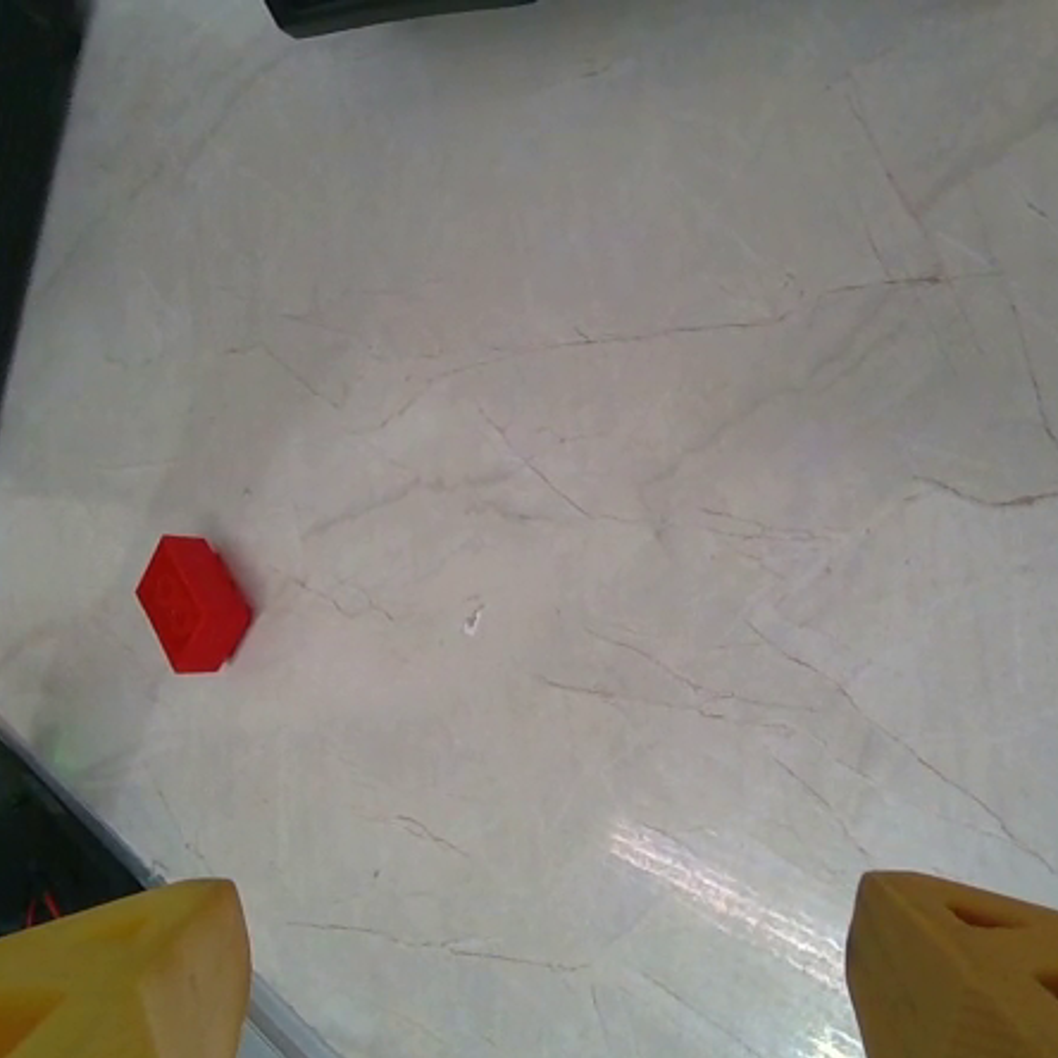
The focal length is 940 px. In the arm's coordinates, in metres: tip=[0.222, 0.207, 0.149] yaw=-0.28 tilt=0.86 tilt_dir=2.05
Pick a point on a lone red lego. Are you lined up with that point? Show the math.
Lone red lego: at (191, 599)
Spot straight below the gripper: (949, 795)
Gap right in the image ~ -0.267 m
Gap up in the image ~ 0.061 m
Image right, in the arm's axes = (cos(yaw), sin(yaw)) = (cos(-0.28), sin(-0.28)) = (0.961, -0.276)
Image up, in the arm's axes = (-sin(yaw), cos(yaw)) = (0.276, 0.961)
Move = gap right * image right + gap up * image up = -0.267 * (0.961, -0.276) + 0.061 * (0.276, 0.961) = (-0.240, 0.132) m
Goal = tip + move = (0.222, 0.207) + (-0.240, 0.132) = (-0.018, 0.339) m
Length of the move = sqrt((-0.240)**2 + 0.132**2) = 0.274 m
Lined up (within 0.02 m)? 0.274 >= 0.02, so no
